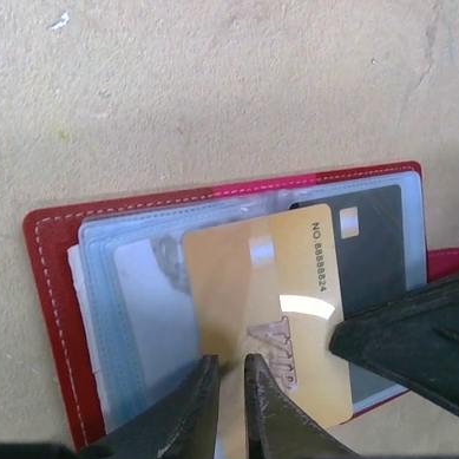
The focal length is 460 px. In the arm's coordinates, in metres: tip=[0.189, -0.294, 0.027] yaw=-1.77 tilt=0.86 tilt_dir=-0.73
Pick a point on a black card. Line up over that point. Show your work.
Black card: pixel (374, 253)
Going straight down, the gripper lands at: (222, 359)
Error right in the image ≈ 0.066 m
Error up in the image ≈ 0.035 m
Image right, in the arm's axes = (cos(yaw), sin(yaw)) = (cos(-1.77), sin(-1.77)) = (-0.198, -0.980)
Image up, in the arm's axes = (-sin(yaw), cos(yaw)) = (0.980, -0.198)
Move = error right * image right + error up * image up = 0.066 * (-0.198, -0.980) + 0.035 * (0.980, -0.198) = (0.021, -0.072) m
Target = tip + move = (0.189, -0.294) + (0.021, -0.072) = (0.210, -0.366) m
Length of the move = sqrt(0.021^2 + (-0.072)^2) = 0.075 m
Lined up to begin with (within 0.02 m)? 0.075 >= 0.02, so no
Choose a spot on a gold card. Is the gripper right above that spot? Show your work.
Gold card: pixel (267, 295)
Going straight down, the gripper lands at: (222, 359)
Error right in the image ≈ 0.016 m
Error up in the image ≈ 0.022 m
Image right, in the arm's axes = (cos(yaw), sin(yaw)) = (cos(-1.77), sin(-1.77)) = (-0.198, -0.980)
Image up, in the arm's axes = (-sin(yaw), cos(yaw)) = (0.980, -0.198)
Move = error right * image right + error up * image up = 0.016 * (-0.198, -0.980) + 0.022 * (0.980, -0.198) = (0.018, -0.020) m
Target = tip + move = (0.189, -0.294) + (0.018, -0.020) = (0.207, -0.314) m
Length of the move = sqrt(0.018^2 + (-0.020)^2) = 0.027 m
Lined up (within 0.02 m)? 0.027 >= 0.02, so no
